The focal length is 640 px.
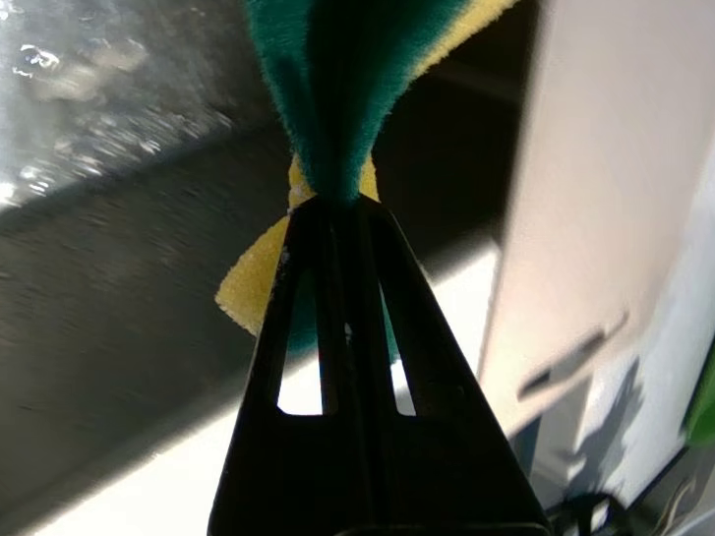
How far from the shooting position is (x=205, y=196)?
1.298 ft

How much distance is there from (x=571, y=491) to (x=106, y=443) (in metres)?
0.55

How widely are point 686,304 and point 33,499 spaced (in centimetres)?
63.8

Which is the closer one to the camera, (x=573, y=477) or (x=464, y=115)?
(x=464, y=115)

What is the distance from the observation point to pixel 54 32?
13.67 inches

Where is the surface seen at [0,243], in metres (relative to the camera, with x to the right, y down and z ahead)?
(-0.209, -0.014, 0.354)

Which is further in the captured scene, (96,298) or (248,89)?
(248,89)

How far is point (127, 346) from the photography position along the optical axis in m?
0.29

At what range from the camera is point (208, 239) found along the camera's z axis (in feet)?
1.19

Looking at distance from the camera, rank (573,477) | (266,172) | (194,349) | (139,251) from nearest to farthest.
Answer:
(194,349), (139,251), (266,172), (573,477)

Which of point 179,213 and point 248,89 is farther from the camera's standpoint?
point 248,89

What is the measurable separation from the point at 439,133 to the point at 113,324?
0.876ft

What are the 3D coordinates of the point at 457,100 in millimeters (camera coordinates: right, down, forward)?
(74, -127, 493)

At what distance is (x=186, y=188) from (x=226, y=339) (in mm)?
140

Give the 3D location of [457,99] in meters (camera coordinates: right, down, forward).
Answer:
(0.074, -0.128, 0.493)

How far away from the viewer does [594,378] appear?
1.962 feet

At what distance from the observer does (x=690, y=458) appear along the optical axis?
0.99 m

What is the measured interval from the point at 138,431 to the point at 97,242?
0.14m

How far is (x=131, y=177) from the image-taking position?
0.41 metres

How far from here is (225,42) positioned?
1.395 feet

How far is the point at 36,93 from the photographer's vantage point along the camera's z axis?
353 mm

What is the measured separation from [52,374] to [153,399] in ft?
0.17

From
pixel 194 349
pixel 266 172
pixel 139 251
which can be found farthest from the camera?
pixel 266 172
